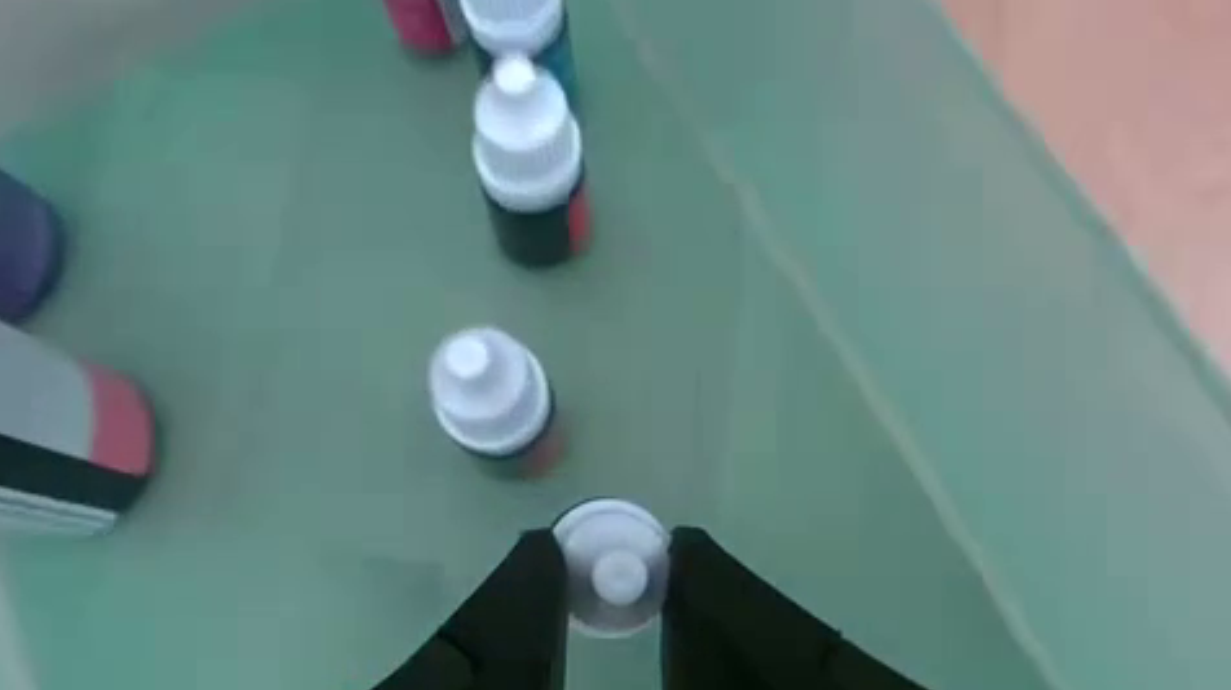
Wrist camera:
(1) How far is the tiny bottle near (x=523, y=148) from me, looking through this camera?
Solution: ~12.8 centimeters.
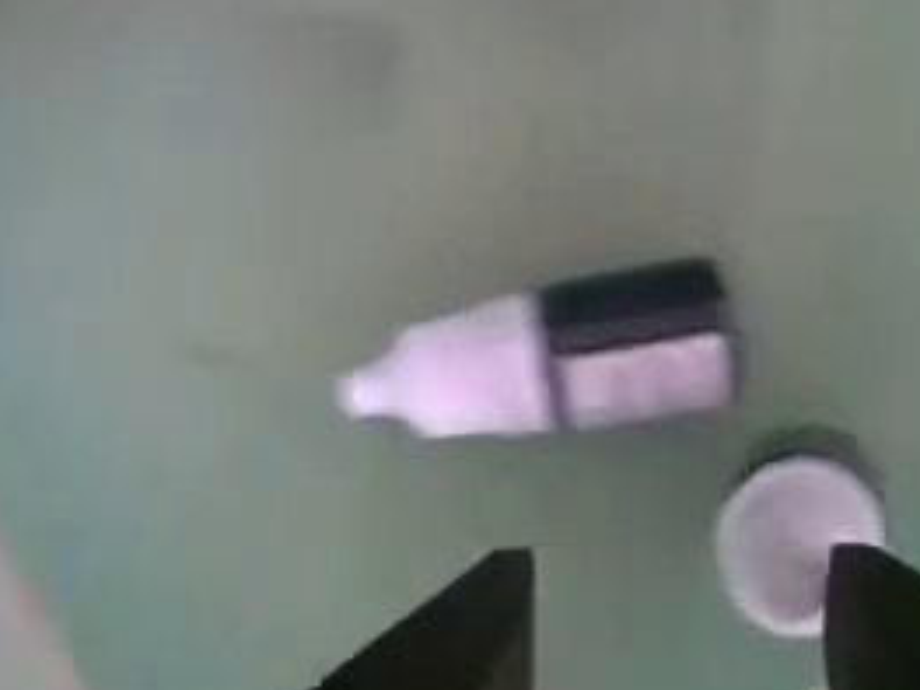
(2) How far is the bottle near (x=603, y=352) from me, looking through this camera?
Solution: ~13.5 centimeters.
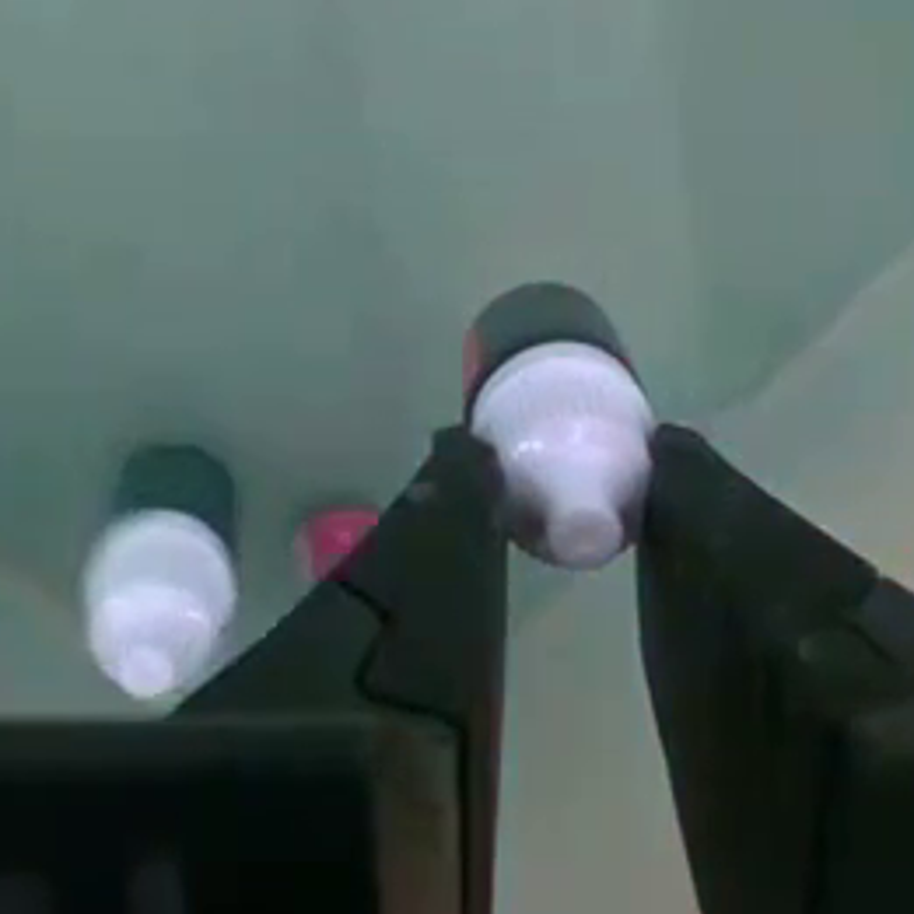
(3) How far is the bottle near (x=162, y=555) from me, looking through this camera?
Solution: ~13.9 centimeters.
